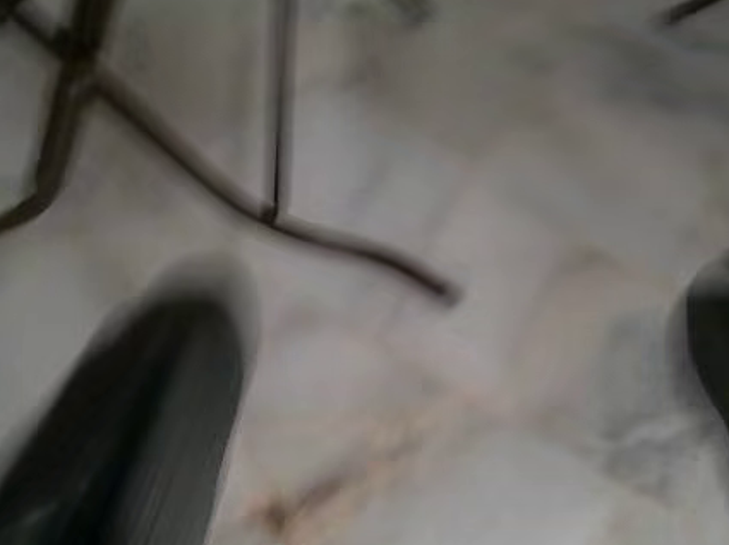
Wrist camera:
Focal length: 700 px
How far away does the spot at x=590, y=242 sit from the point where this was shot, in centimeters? 87.2 centimeters
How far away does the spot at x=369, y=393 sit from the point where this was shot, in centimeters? 77.7 centimeters
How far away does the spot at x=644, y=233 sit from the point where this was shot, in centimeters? 87.7 centimeters
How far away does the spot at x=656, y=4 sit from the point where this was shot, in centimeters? 107.0 centimeters
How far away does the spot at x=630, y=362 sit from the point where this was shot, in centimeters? 80.0 centimeters
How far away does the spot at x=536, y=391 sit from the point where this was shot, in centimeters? 78.1 centimeters
